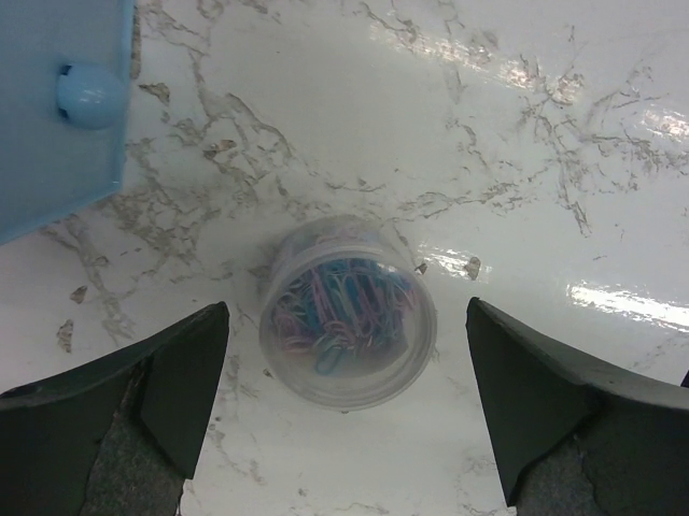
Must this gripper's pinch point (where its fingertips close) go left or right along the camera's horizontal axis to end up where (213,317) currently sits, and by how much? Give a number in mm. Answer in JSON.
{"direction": "left", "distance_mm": 41}

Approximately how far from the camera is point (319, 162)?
0.174m

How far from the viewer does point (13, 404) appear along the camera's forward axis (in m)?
0.063

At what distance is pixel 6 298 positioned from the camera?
0.578ft

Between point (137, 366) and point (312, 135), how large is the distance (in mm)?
113

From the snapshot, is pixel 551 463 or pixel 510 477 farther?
pixel 510 477

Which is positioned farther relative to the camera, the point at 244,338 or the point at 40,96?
the point at 244,338

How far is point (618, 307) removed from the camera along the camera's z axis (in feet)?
0.686

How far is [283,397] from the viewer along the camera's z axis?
20.4cm

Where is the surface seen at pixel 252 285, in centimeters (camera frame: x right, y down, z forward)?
(-4.3, 1.1, 18.6)

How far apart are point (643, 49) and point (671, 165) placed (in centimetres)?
5.3

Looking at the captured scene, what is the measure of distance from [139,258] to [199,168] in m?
0.047

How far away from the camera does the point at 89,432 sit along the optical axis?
7.0 cm

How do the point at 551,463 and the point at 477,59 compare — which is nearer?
the point at 551,463

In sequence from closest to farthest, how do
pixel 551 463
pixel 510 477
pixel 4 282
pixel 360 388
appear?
pixel 551 463
pixel 510 477
pixel 360 388
pixel 4 282

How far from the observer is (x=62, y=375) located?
85 mm

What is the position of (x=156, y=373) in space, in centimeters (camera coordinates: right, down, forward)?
(-4.3, 2.5, 9.4)

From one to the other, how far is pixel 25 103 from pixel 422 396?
0.192m

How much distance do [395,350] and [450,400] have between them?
2.94 inches

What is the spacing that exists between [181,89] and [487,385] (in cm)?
15.2

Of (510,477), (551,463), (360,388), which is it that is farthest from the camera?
(360,388)

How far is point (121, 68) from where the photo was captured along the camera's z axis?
6.10 inches

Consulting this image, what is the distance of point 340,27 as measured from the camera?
16.0 centimetres

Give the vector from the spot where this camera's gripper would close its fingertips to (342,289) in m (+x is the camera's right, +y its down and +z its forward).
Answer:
(-0.001, -0.008, 0.002)

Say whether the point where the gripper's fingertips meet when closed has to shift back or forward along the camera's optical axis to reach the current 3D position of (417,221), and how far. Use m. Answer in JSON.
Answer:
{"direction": "forward", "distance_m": 0.036}

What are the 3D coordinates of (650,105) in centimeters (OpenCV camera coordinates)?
(13.1, -6.7, 18.1)

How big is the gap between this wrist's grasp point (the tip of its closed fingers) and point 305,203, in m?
0.054
